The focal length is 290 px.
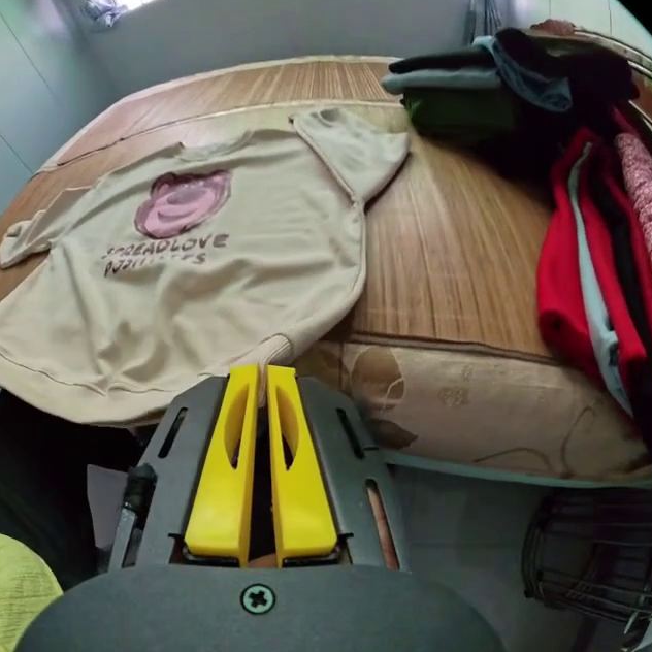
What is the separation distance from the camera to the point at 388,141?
51.1cm

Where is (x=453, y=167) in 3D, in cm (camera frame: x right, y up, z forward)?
(24.4, 29.6, 48.4)

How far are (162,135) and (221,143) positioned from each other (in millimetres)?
267

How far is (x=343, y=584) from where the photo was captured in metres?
0.04

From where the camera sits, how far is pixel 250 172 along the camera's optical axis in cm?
46.8

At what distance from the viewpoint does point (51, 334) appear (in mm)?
307

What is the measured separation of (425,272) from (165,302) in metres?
0.32

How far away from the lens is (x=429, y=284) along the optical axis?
1.116 ft

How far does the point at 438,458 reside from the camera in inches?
12.77

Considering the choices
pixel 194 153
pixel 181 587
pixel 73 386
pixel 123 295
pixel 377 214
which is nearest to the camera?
pixel 181 587

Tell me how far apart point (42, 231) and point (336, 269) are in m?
0.72

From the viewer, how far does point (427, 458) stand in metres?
0.33

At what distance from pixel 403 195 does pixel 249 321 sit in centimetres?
30.9

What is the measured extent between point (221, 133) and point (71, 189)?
1.319 ft

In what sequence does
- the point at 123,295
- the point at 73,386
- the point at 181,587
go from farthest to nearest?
the point at 123,295 → the point at 73,386 → the point at 181,587

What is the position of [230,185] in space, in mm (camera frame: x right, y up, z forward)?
(-150, 246, 451)

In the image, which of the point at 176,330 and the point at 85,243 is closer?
the point at 176,330

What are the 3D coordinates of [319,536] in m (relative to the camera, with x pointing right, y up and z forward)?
(0.001, -0.048, 0.055)

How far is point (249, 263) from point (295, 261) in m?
0.06

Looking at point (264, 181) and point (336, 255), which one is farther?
point (264, 181)

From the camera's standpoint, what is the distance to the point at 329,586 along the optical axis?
1.57 inches

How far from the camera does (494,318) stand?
315 millimetres

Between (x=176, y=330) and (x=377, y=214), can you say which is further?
(x=377, y=214)
